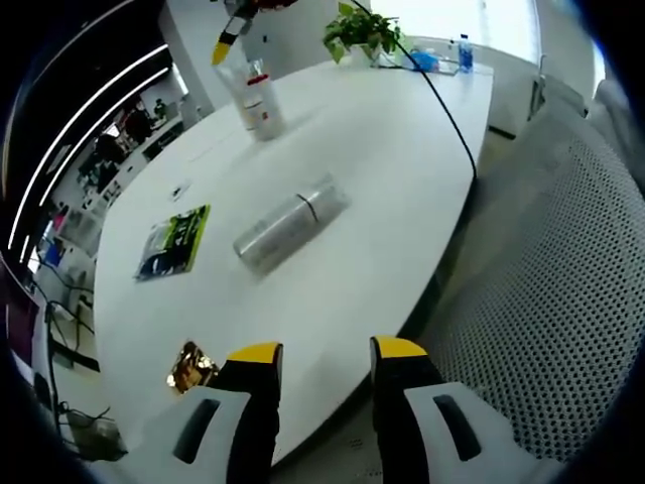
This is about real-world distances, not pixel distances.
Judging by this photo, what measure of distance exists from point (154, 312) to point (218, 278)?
0.386 feet

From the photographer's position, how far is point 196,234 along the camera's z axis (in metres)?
0.258

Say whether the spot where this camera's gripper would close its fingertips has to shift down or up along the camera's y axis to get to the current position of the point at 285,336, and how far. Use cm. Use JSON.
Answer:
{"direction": "down", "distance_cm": 2.5}

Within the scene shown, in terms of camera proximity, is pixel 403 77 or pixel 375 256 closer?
pixel 375 256

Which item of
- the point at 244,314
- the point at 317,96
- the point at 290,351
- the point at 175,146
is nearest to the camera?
the point at 290,351

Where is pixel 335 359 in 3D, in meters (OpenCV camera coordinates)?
(0.006, 0.086, 0.140)

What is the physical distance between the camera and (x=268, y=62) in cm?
216.8

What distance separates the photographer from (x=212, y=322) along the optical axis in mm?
178

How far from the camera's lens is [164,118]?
246.0cm

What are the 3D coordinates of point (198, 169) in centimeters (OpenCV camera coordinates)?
(-28.7, -16.2, 39.8)

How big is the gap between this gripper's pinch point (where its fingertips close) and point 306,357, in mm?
44

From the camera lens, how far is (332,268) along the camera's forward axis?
18.5 cm

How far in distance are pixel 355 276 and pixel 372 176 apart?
0.130 metres

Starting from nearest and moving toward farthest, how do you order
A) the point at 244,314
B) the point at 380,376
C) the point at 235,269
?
1. the point at 380,376
2. the point at 244,314
3. the point at 235,269

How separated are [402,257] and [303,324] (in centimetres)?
9.9

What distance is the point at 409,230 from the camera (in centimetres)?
18.9

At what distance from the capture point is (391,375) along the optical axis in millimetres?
71

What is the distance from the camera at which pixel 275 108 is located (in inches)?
13.49

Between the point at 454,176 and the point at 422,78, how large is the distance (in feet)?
1.917

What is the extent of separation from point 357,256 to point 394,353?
107 millimetres

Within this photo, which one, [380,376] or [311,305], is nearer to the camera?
[380,376]

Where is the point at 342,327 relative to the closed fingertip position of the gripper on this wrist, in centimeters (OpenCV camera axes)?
(1.5, 1.4, 2.9)

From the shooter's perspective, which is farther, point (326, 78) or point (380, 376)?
point (326, 78)

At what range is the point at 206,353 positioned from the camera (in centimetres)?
15.9

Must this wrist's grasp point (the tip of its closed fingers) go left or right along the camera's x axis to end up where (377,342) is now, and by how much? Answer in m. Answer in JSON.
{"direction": "right", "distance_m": 0.029}

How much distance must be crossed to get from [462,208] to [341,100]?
0.418 m

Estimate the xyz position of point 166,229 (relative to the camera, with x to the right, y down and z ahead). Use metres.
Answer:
(-0.267, -0.022, 0.285)
